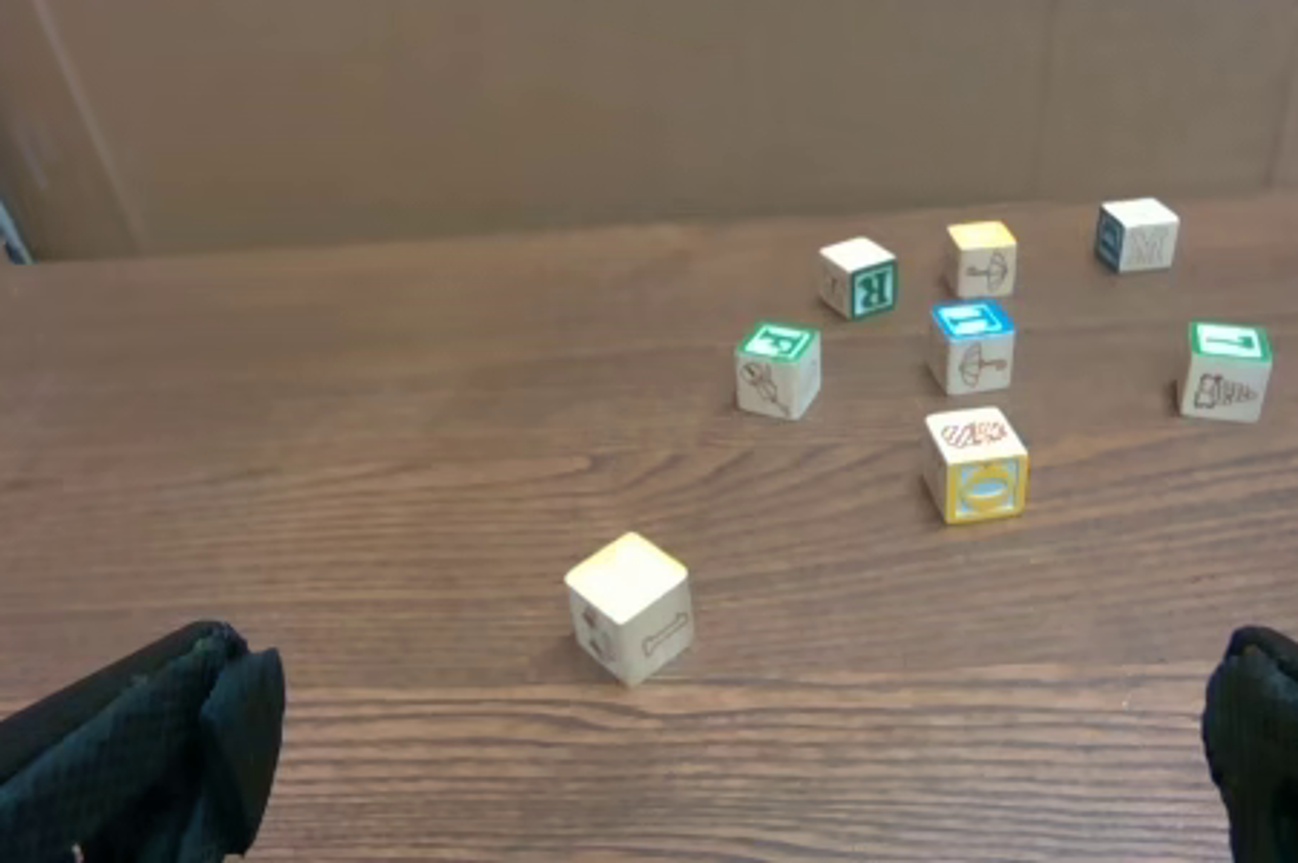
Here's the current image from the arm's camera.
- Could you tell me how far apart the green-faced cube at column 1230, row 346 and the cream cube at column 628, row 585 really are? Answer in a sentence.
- The green-faced cube at column 1230, row 346 and the cream cube at column 628, row 585 sit about 268 mm from each other.
